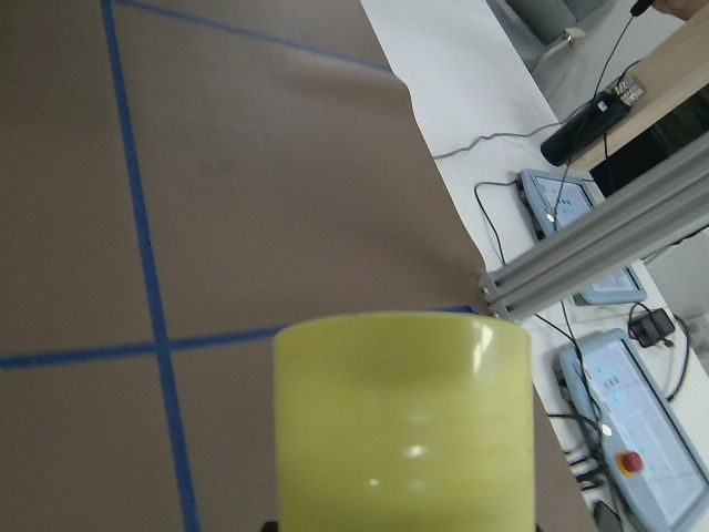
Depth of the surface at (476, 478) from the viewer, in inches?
Roughly 4.3 inches.
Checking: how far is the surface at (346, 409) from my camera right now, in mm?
The depth is 112 millimeters.
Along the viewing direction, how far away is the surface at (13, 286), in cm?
I'd say 33.6 centimeters.
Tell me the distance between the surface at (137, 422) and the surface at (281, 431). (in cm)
approx 25.9 centimeters
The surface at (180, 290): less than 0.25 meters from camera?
No
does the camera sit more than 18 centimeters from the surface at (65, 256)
Yes
